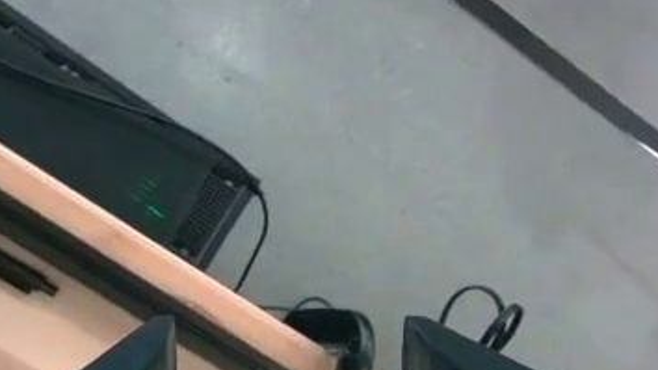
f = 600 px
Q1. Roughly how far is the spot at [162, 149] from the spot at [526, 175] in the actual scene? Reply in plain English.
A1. I get 118cm.

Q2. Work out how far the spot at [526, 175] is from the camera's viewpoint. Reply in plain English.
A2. It's 164cm away.

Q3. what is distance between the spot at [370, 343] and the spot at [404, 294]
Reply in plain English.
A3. 108cm or so.

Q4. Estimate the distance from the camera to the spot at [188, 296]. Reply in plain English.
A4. It's 35cm away.

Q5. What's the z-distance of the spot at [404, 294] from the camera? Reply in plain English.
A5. Its depth is about 142cm.

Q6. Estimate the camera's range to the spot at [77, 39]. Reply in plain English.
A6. I'd say 125cm.

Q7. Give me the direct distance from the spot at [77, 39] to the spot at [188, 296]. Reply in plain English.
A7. approx 108cm

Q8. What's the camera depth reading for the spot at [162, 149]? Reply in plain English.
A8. Depth: 68cm.

